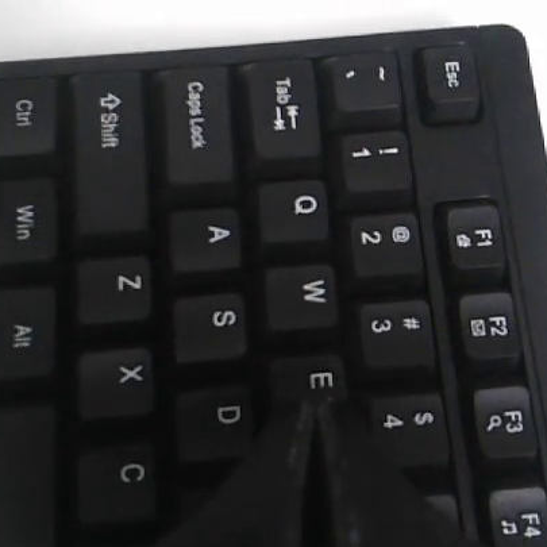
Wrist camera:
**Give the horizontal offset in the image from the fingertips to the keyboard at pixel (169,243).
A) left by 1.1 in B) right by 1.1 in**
A

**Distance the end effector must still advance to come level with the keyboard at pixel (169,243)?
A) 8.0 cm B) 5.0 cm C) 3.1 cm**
C

